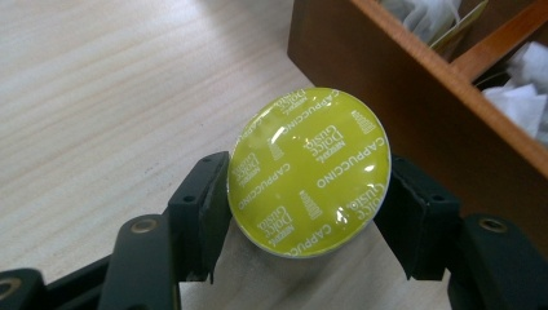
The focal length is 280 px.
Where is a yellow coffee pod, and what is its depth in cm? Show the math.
Location: (309, 165)
Endpoints: (246, 234), (370, 110)
Size in pixels = sqrt((370 - 246)^2 + (234 - 110)^2) = 175 px
Physical size ≈ 4.8 cm
Depth = focal length * physical size / size in pixels = 280 * 4.8 / 175 = 7.7 cm
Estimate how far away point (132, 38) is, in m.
0.142
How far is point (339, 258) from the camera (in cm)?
11.0
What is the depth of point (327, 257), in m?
0.110
